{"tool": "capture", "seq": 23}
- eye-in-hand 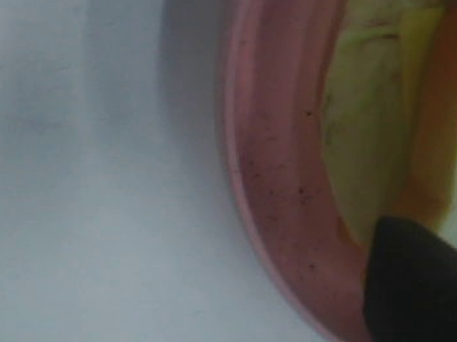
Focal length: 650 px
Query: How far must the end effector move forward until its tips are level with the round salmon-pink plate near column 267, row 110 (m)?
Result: 0.098 m
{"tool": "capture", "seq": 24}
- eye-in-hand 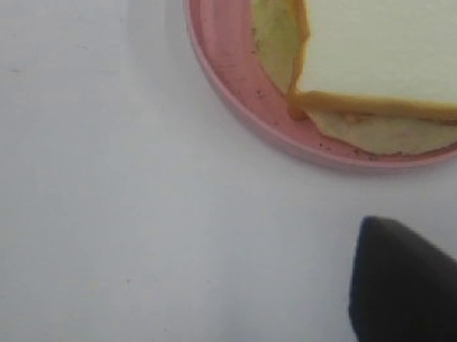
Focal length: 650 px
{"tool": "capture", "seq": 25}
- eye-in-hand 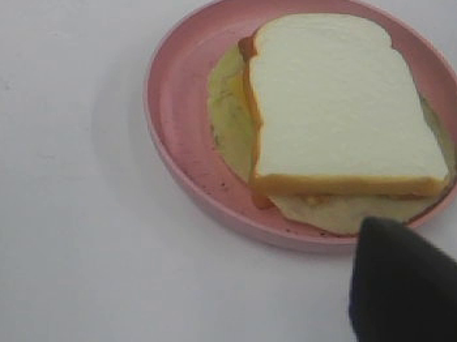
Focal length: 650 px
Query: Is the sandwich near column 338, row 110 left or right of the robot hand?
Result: Right
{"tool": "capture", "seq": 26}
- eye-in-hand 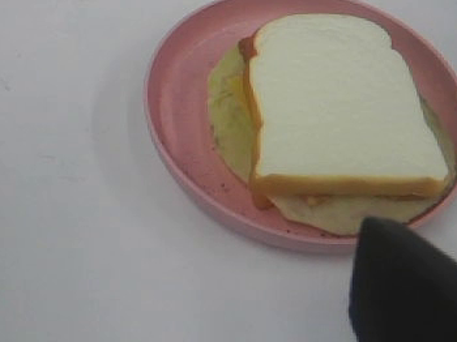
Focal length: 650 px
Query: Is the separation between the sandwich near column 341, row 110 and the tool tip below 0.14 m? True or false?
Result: False
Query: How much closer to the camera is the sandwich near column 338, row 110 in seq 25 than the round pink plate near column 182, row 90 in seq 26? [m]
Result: 0.063 m
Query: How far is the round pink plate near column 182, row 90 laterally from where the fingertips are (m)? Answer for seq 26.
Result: Right: 0.021 m
